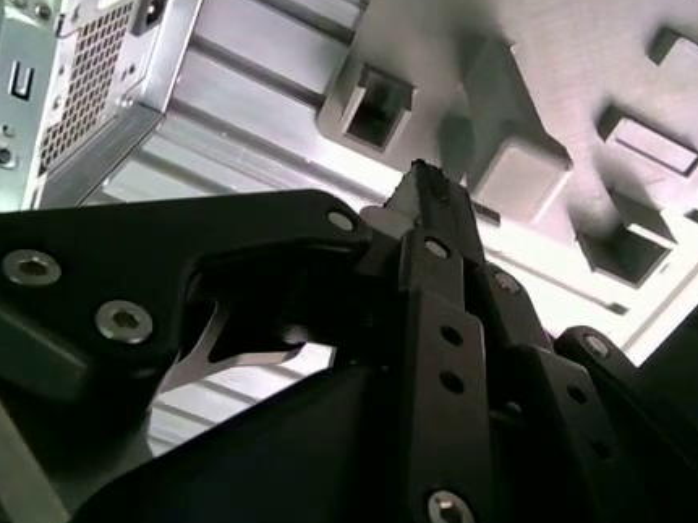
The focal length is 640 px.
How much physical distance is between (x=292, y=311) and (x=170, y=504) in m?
0.060

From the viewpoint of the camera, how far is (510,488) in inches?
3.30

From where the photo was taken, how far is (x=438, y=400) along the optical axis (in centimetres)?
8.1

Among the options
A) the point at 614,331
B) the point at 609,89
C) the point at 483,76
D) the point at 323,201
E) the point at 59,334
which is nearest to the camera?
the point at 59,334

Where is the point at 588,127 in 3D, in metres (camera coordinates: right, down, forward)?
(0.132, -0.074, 0.344)

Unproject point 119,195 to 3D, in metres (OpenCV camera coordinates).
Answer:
(-0.142, -0.041, 0.404)

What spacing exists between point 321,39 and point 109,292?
0.285 meters

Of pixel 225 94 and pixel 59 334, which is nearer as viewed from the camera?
pixel 59 334

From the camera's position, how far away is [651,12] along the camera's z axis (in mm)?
309

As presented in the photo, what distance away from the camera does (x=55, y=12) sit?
0.175 m

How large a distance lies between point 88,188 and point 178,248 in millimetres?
212

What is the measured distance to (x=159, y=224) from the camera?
0.097 meters

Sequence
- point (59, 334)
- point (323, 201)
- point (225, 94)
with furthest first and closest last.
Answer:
point (225, 94)
point (323, 201)
point (59, 334)

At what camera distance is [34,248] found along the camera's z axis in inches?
3.24

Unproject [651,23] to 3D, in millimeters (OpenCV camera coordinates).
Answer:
(153, -121, 312)

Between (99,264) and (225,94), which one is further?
(225,94)

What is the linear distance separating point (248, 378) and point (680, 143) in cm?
32.9

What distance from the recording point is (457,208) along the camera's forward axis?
150 millimetres

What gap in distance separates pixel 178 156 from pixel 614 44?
9.89 inches

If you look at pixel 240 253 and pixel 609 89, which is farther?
pixel 609 89

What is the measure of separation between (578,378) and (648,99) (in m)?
0.284

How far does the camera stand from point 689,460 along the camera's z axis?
0.098m

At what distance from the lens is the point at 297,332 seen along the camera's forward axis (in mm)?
120
